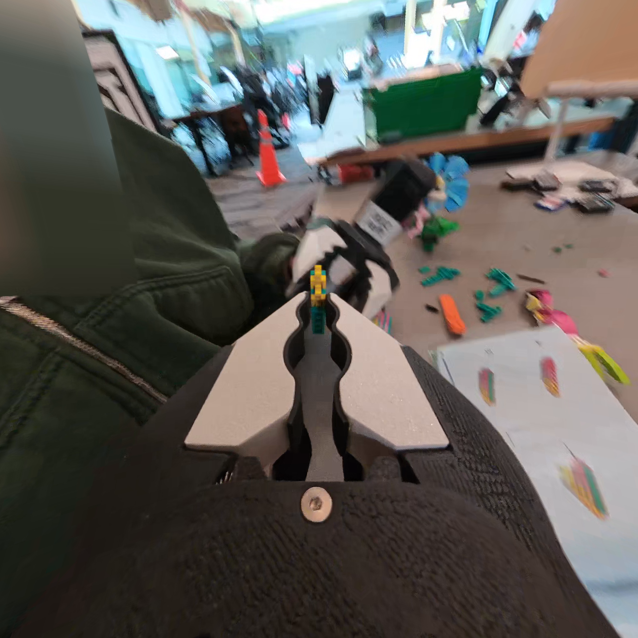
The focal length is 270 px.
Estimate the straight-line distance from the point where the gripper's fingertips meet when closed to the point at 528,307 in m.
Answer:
0.31

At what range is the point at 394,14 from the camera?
14.732 ft

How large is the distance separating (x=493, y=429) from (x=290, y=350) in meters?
0.06

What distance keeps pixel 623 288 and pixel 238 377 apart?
48.7 centimetres

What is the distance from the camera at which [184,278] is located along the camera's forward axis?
0.22 meters

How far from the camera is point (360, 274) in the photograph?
0.24 m

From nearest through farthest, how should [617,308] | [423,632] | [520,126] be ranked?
[423,632] → [617,308] → [520,126]

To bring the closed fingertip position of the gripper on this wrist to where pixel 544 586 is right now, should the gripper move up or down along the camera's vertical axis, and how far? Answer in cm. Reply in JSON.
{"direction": "down", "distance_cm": 5.5}

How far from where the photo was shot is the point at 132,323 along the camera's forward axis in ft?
0.57

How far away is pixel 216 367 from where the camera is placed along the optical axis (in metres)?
0.09

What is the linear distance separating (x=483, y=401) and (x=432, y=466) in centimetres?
23.7

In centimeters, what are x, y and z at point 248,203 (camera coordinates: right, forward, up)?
(-77.4, 292.2, 126.4)

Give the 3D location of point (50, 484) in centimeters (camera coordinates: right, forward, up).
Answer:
(-13.0, 12.9, -8.0)

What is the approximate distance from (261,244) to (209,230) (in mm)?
59

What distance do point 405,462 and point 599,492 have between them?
0.24 meters

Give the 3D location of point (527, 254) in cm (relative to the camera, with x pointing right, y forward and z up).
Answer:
(32.6, 41.9, 10.1)

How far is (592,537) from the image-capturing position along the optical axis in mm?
174

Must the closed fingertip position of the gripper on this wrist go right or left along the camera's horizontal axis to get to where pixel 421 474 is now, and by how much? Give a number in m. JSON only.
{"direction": "right", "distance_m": 0.023}

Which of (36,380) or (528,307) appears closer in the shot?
(36,380)

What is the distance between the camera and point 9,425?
12.3cm

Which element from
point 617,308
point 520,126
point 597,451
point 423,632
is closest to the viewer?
point 423,632

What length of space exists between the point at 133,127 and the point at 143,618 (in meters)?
0.34

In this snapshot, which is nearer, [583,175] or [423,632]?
[423,632]

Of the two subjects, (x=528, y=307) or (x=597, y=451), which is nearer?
(x=597, y=451)

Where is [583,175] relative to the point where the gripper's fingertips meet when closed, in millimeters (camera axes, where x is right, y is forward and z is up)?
(566, 419, 292)

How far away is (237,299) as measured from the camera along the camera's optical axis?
0.27m

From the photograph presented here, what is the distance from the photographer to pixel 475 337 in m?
0.32
